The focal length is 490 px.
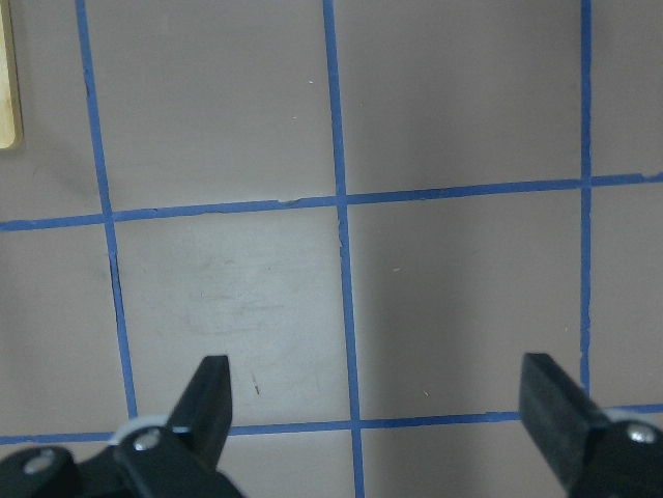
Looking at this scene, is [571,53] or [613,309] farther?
[613,309]

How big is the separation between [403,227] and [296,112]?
153 mm

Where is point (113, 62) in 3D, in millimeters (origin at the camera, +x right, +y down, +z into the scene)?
(-219, -178, 468)

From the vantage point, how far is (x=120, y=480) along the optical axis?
90mm

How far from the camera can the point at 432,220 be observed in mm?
478

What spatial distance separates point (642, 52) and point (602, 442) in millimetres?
473

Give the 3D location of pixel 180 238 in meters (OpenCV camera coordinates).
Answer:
(-0.161, -0.009, 0.490)

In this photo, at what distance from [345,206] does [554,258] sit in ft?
0.699

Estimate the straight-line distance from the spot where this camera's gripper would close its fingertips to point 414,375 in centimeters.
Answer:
36.0

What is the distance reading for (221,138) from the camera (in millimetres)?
474

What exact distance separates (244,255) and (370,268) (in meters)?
0.127

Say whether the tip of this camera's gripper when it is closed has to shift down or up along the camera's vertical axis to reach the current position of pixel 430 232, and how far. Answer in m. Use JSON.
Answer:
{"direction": "up", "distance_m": 0.053}

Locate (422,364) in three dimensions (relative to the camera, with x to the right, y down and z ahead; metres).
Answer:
(0.084, 0.121, 0.499)

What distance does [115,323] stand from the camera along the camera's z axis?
50.4cm

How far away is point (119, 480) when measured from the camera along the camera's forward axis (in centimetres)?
9.1

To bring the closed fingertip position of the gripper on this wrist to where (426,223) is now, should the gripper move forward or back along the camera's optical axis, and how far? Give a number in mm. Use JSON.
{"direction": "forward", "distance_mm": 320}

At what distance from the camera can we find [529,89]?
0.458 meters

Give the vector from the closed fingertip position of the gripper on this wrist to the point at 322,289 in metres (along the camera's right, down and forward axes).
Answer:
(-0.029, 0.005, 0.333)

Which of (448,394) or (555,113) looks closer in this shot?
(555,113)

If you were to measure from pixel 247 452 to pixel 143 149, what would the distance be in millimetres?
333

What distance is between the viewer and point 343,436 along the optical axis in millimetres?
513

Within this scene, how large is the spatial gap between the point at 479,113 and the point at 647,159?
6.61 inches

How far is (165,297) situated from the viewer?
49.9 cm

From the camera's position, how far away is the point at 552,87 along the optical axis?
457 millimetres

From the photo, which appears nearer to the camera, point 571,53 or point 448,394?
point 571,53
